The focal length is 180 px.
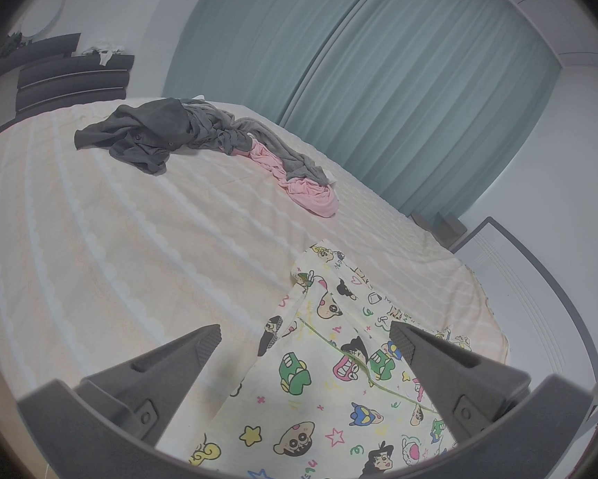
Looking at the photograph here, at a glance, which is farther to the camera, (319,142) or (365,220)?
(319,142)

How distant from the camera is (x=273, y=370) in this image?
0.165 metres

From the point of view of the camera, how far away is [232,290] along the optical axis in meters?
0.216

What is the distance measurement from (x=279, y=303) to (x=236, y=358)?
0.091m

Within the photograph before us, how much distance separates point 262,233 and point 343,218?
1.009ft

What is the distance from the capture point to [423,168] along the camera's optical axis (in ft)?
3.894

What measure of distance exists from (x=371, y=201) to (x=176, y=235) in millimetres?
904

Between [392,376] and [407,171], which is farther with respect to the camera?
[407,171]

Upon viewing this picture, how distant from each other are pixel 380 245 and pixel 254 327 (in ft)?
1.592

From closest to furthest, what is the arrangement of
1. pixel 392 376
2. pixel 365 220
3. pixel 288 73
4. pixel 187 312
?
pixel 187 312 → pixel 392 376 → pixel 365 220 → pixel 288 73

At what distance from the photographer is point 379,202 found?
99.0 centimetres

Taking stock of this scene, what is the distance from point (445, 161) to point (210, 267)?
5.625 feet

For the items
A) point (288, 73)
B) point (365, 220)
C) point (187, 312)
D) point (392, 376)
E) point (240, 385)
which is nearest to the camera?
point (240, 385)

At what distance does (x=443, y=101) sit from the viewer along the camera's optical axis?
2.868 feet

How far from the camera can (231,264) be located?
241 millimetres

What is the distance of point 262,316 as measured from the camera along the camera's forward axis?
21.0 centimetres

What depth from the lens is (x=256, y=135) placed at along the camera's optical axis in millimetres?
497

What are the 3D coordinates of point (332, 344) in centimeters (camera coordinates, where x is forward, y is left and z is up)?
(20.9, -4.2, -13.5)

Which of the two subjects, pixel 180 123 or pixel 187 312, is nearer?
pixel 187 312

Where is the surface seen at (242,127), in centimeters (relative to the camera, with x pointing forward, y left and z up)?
(48.7, 17.6, 34.5)

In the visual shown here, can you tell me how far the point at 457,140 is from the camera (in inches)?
38.74

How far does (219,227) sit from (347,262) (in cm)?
25.4

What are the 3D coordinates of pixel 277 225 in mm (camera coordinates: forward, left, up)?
(355, 42, 28)
